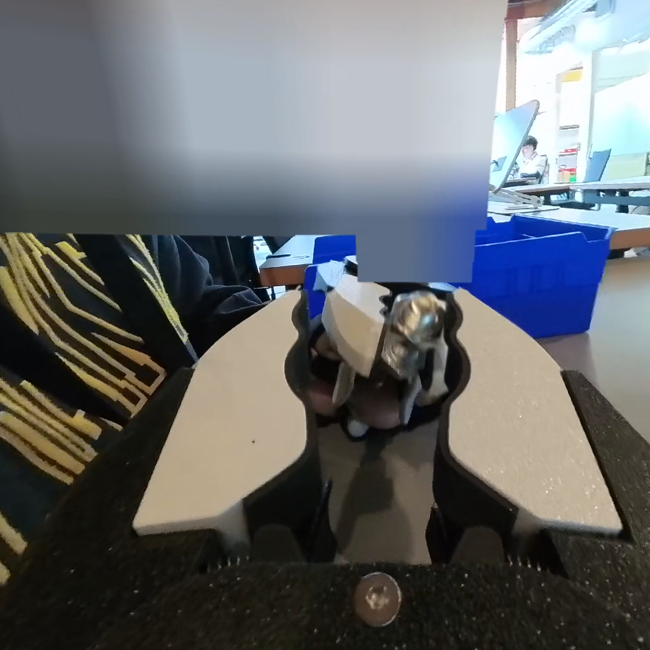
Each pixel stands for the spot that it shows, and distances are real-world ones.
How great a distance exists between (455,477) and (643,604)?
0.095ft

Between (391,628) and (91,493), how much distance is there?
5.2 cm

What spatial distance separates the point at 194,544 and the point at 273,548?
0.012 m

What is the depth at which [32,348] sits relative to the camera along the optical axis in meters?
0.178

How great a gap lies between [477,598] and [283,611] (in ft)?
0.077

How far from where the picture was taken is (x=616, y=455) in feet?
0.208

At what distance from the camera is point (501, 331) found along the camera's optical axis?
98 millimetres

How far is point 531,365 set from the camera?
85 millimetres

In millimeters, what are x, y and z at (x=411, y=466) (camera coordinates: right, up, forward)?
(54, -86, 230)

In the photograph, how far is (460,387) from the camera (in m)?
0.083

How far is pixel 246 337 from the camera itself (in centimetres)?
10.6

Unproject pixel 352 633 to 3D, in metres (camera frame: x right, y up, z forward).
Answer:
(0.004, -0.036, 0.045)

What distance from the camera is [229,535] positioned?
0.064 metres

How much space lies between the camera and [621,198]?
2.403 metres

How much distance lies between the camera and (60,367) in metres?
0.185

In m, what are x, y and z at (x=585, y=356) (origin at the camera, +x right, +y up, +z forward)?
(0.230, -0.029, 0.316)

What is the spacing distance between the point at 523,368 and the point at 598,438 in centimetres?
2.2
